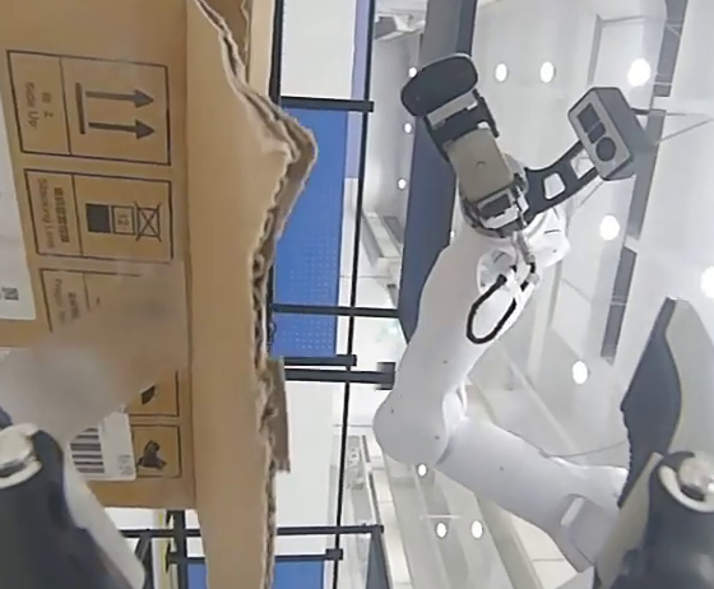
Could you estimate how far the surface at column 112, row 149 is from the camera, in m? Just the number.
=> 0.186
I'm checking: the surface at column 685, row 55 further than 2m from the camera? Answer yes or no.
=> yes
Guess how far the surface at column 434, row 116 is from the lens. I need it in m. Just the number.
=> 0.471
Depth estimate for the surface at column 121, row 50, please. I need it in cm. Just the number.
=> 17.1
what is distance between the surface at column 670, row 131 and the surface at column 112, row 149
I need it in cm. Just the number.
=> 567.4
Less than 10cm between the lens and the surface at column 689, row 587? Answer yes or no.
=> yes
